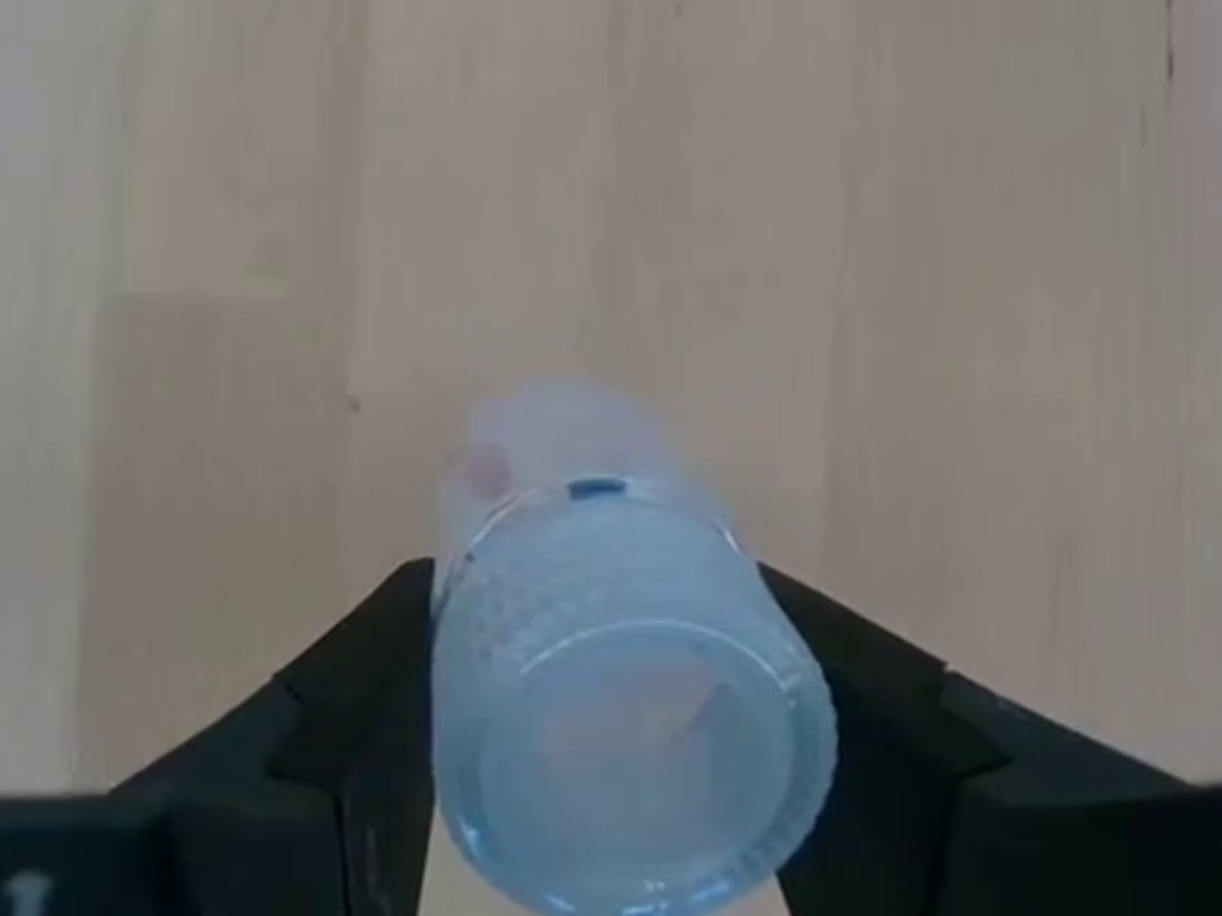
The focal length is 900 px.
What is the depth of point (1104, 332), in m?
0.178
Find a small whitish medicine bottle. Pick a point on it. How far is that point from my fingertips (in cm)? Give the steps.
Where the fingertips would meet: pixel (600, 596), depth ≈ 10.9 cm
Small whitish medicine bottle: pixel (627, 715), depth ≈ 7.4 cm
Forward = object depth − fingertip depth = 7.4 − 10.9 = -3.5 cm
Right of the fingertips ≈ -0.1 cm
Down from the fingertips ≈ 0.4 cm
Distance = √(forward² + right² + down²) = √((-3.5)² + (-0.1)² + 0.4²) = 3.5 cm
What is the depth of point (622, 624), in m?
0.070
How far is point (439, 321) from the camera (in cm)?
17.6
